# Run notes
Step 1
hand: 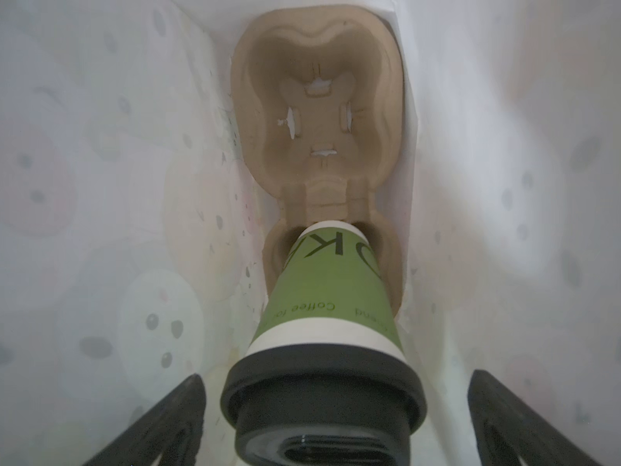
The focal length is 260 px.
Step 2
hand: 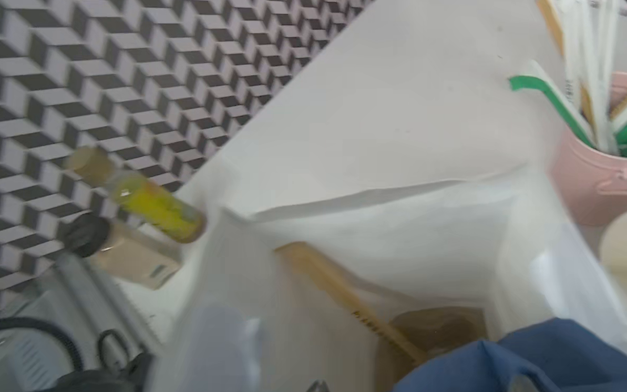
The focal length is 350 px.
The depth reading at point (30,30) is 459 mm.
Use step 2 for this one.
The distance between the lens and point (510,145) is 401 mm.
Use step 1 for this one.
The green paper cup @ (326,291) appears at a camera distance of 115 mm.
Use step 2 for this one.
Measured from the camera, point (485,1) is 547 mm away.
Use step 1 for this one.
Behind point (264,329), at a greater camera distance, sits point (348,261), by 30 mm.
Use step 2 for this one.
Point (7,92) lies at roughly 472 mm from the camera.
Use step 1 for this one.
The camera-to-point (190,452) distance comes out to 84 mm.
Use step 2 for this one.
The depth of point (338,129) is 519 mm.
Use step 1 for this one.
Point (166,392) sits 149 mm from the camera.
